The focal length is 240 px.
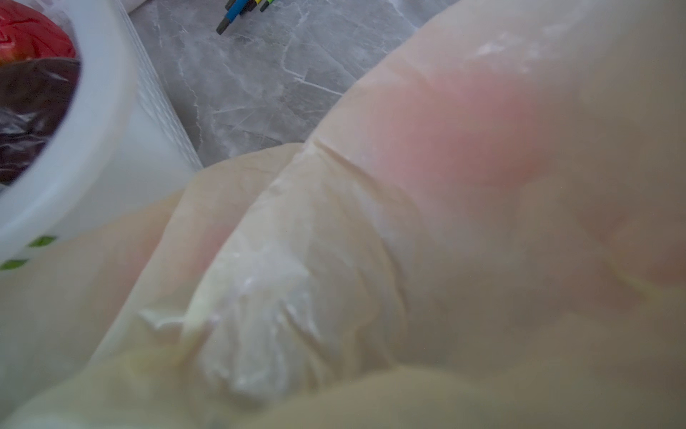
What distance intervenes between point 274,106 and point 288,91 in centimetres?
1.6

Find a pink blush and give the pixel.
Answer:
[464,129]

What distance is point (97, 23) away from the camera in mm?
77

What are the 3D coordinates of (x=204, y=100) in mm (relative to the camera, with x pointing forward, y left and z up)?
(202, 115, 89)

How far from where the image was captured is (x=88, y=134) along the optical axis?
67 millimetres

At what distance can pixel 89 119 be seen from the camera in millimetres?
68

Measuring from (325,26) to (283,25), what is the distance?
0.132 feet

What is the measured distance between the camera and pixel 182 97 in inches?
8.19

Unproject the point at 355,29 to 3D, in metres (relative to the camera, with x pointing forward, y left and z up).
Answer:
(0.196, -0.012, 0.140)

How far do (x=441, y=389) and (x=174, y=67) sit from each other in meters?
0.293

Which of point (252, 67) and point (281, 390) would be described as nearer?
point (281, 390)

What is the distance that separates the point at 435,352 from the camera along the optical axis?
10.8cm

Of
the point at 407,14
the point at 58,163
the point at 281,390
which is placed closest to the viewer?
the point at 58,163

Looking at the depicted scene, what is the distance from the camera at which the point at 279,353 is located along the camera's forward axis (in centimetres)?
9.6

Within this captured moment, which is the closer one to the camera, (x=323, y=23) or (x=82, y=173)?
(x=82, y=173)

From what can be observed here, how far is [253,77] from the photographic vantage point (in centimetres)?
20.0

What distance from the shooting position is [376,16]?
195 millimetres

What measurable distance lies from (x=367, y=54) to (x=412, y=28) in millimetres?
39
